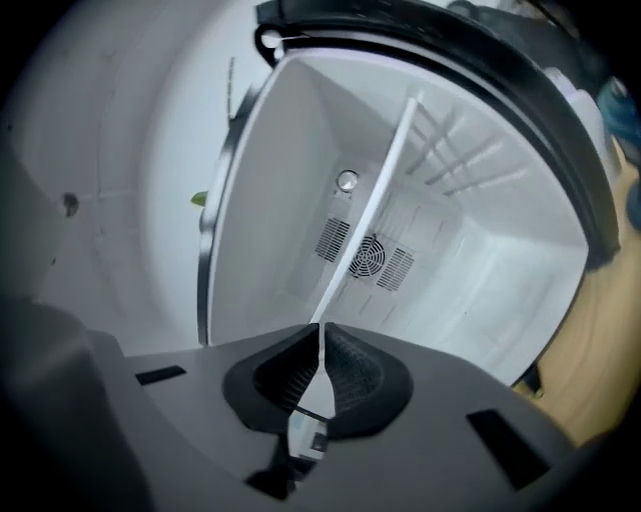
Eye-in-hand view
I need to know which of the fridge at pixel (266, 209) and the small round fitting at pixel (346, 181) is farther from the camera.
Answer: the small round fitting
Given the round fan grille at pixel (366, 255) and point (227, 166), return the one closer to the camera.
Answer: point (227, 166)
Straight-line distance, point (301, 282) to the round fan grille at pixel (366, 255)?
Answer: 0.151 m
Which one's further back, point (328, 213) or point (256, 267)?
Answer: point (328, 213)
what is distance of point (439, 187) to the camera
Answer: 0.211 m
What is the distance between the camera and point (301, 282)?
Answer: 0.328 m
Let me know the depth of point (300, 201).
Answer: 0.230 m
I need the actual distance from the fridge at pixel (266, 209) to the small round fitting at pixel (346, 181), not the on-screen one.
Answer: 0.169 m
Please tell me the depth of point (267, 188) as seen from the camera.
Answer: 0.148 m
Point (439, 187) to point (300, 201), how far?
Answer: 0.240 m
